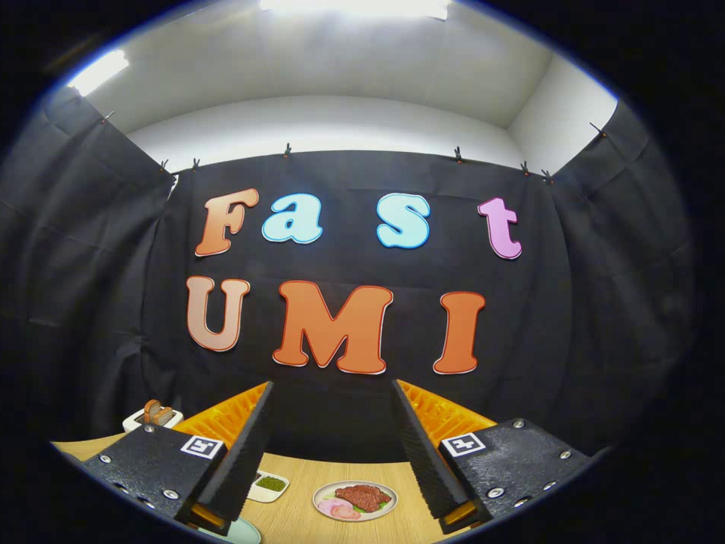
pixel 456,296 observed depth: 77 cm
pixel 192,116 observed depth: 132 cm
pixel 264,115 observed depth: 128 cm
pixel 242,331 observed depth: 76 cm
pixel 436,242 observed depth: 82 cm
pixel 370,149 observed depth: 105 cm
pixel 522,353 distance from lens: 72 cm
